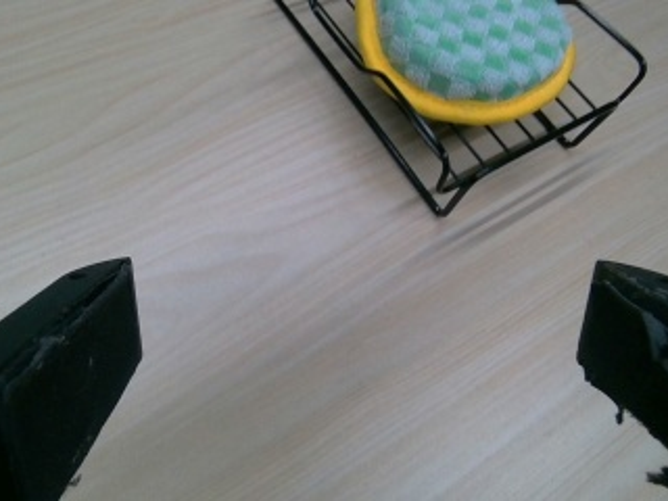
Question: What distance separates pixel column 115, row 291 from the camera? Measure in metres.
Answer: 0.079 metres

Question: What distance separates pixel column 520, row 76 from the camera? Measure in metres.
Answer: 0.223 metres

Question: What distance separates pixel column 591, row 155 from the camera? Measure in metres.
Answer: 0.291 metres

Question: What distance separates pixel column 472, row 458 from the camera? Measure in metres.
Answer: 0.208 metres

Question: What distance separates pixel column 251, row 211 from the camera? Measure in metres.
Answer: 0.241 metres

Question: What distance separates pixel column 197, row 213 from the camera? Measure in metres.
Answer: 0.237 metres

